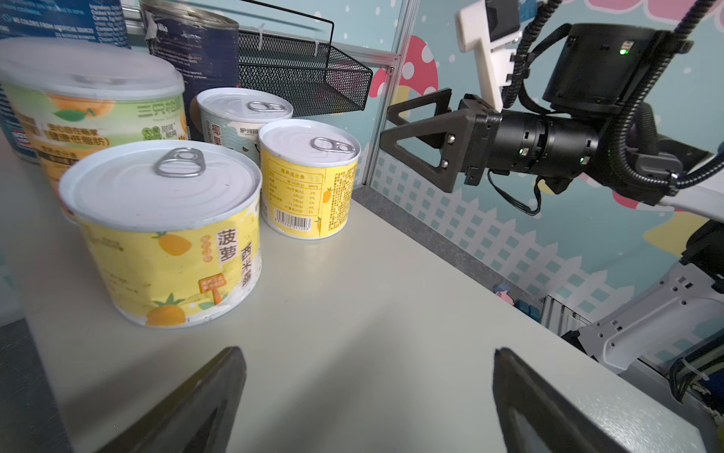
Could you tell me the side and height adjustment to line the gripper up with the blue can @ [76, 19]?
A) left 180 mm, up 120 mm B) right 180 mm, up 120 mm C) left 180 mm, down 120 mm D) right 180 mm, down 120 mm

A) left 180 mm, up 120 mm

How deep is the blue can @ [76, 19] relative to the fingertips, in the gripper's pointing direction?
A) 134 mm B) 75 mm

A) 134 mm

